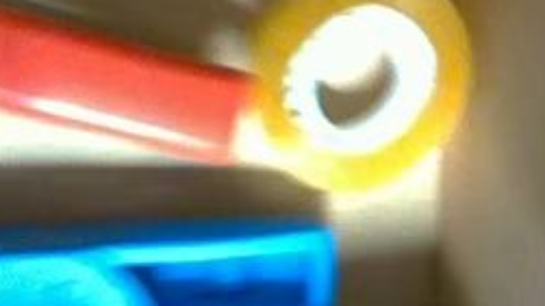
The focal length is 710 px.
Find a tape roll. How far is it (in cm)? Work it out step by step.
Location: (365, 11)
Opposite edges: (263, 123), (461, 24)
Apparent span = √((461 - 263)² + (123 - 24)²) = 221 px
Physical span ≈ 5.4 cm
Depth = focal length × physical span / apparent span = 710 × 5.4 / 221 = 17.3 cm
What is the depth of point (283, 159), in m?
0.17
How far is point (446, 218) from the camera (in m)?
0.20
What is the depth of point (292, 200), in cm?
19.3
